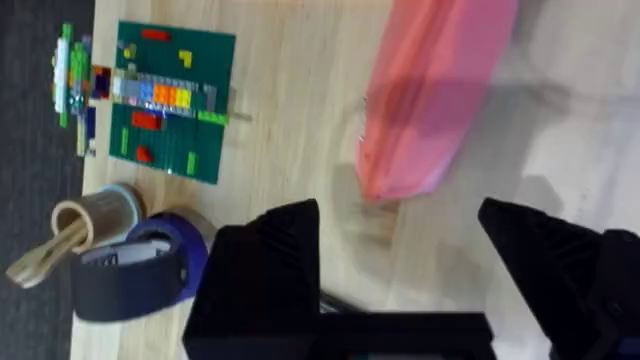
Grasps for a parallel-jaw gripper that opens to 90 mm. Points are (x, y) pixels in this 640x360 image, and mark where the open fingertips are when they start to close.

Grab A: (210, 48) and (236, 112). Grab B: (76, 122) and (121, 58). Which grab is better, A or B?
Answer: B

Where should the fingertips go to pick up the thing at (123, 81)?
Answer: [[154, 119], [160, 66]]

